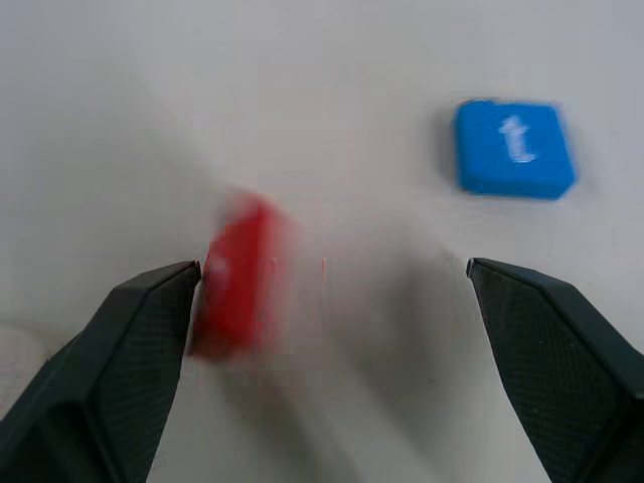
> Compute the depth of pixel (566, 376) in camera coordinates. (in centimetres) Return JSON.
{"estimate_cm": 6.4}
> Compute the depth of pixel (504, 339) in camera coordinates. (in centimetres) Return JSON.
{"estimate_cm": 8.4}
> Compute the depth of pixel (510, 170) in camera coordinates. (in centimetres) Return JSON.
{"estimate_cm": 11.6}
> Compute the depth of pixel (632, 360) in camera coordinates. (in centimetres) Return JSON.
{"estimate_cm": 5.8}
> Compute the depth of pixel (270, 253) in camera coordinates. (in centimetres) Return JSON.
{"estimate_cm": 10.9}
